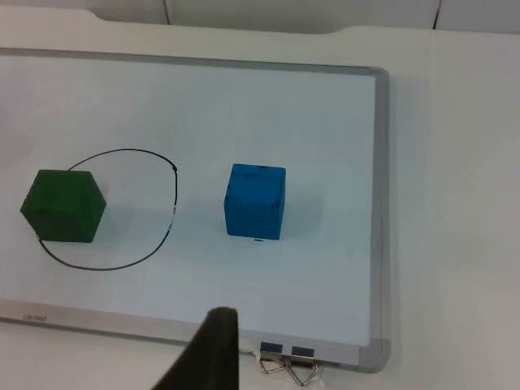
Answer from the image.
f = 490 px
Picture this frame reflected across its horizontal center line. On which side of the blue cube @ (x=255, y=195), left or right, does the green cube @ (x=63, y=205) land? left
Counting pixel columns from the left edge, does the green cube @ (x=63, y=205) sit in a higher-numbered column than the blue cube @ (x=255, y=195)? no
